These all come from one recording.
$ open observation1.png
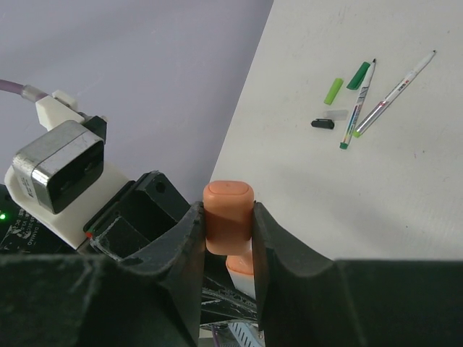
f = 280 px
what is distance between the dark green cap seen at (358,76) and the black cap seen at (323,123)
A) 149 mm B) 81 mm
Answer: B
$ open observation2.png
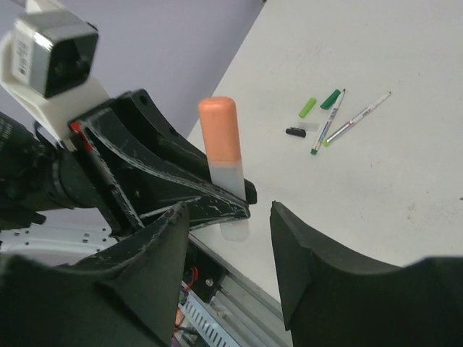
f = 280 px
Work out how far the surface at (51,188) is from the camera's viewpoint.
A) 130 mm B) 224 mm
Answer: B
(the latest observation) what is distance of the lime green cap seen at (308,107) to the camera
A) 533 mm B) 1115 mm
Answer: A
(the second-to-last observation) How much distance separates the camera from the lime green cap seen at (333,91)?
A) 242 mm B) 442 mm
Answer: B
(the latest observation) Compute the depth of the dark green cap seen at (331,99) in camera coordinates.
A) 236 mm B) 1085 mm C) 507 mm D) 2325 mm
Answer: C
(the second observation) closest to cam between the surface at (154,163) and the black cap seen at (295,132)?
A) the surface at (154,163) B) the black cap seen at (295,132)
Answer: A
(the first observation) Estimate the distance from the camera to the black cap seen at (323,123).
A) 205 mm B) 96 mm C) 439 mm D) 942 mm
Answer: C
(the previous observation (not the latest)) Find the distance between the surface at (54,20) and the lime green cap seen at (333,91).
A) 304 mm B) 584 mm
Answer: B
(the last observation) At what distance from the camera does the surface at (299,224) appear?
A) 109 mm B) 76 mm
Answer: A
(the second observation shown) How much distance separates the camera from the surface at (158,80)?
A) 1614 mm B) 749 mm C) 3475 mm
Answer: B
